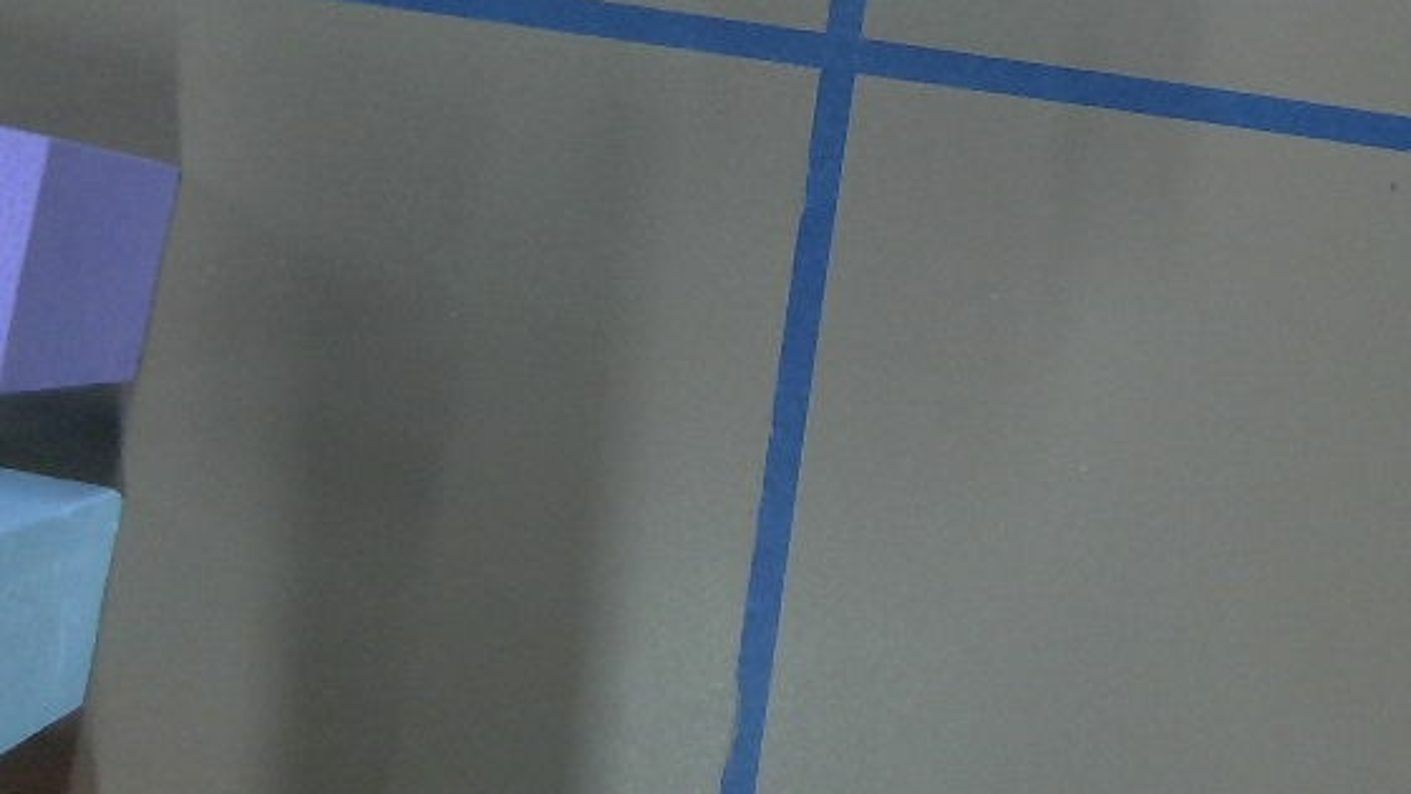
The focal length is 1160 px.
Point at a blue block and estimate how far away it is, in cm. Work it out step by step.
Position in the image: (51, 598)
Edge pixels: (60, 480), (60, 722)
Apparent size = 722 - 480 = 242 px
Physical size: about 6.6 cm
Distance = focal length * physical size / apparent size = 1160 * 6.6 / 242 = 31.6 cm
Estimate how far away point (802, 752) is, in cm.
33.3
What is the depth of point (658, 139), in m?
0.328
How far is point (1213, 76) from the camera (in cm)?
33.5
